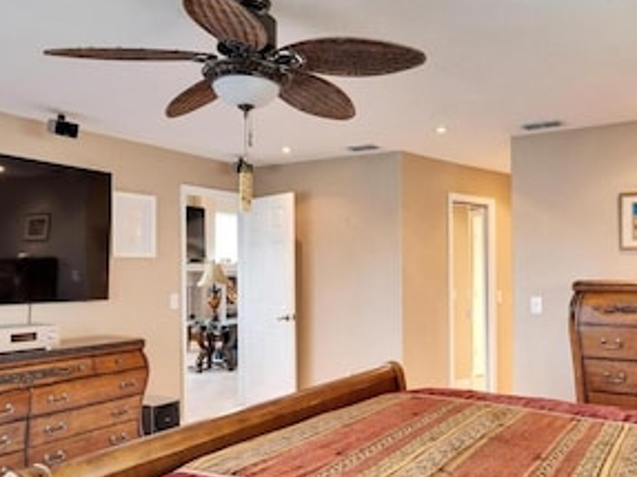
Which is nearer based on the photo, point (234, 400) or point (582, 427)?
point (582, 427)

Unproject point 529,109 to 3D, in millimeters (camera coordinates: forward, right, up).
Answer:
(3750, 1402, 839)

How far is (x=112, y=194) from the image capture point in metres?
4.70

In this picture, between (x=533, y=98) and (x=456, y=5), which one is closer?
(x=456, y=5)

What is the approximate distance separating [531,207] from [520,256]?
0.39 m

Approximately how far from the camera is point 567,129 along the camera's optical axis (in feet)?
13.8

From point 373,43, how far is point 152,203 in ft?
11.3

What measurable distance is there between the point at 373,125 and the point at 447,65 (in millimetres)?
1249

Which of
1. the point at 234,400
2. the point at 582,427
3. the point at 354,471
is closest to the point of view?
the point at 354,471

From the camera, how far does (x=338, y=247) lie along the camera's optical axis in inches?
213

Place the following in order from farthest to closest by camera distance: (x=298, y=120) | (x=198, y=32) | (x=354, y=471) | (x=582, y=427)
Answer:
(x=298, y=120), (x=198, y=32), (x=582, y=427), (x=354, y=471)

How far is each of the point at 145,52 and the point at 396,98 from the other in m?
1.82

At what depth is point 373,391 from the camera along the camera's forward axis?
9.25 feet

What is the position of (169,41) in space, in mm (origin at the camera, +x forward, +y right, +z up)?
(2752, -651, 885)

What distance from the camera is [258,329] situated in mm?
5542

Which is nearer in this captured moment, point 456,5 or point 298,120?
point 456,5

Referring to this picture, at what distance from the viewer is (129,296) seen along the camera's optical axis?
483 cm

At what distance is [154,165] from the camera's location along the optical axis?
5.06 metres

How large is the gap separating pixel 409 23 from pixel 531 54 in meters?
0.73

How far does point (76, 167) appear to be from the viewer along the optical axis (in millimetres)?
4458

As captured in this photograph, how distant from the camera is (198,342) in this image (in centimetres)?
860

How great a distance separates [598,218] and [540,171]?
0.56 m

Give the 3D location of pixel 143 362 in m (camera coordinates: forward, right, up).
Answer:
(4.24, -1.22, -0.89)
